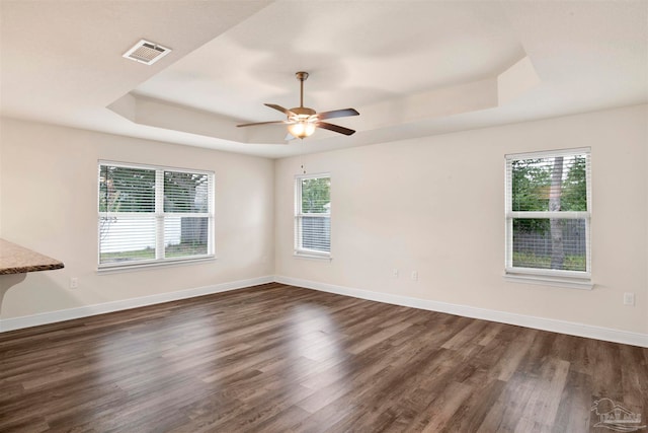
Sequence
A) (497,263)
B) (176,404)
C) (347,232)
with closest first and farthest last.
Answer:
(176,404)
(497,263)
(347,232)

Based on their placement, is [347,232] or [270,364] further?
[347,232]

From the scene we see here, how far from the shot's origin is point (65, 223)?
4426 mm

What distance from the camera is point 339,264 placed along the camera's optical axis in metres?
6.00

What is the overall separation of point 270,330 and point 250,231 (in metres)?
2.88

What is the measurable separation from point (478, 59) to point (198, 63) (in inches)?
102

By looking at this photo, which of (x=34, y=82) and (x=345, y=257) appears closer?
(x=34, y=82)

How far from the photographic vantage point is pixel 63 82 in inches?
117

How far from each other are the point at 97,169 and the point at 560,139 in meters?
5.82

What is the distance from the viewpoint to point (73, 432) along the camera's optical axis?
6.91 ft

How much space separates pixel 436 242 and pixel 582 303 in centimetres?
176

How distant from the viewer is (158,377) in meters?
2.83

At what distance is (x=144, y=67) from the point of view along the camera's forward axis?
2.68m

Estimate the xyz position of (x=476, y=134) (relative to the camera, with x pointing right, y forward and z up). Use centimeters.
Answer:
(200, 457, 108)

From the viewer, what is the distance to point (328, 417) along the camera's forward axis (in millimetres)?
2275

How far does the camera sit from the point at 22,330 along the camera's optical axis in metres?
4.01

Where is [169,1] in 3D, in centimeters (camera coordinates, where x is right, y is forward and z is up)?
(-82, 184, 113)

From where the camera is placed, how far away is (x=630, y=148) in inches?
143

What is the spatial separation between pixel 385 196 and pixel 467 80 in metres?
2.14

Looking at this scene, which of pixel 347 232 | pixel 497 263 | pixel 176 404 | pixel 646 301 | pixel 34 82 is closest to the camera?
pixel 176 404

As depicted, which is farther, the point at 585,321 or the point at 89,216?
the point at 89,216

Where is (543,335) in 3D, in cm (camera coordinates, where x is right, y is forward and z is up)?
(245, 389, -132)

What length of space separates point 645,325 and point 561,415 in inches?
83.7
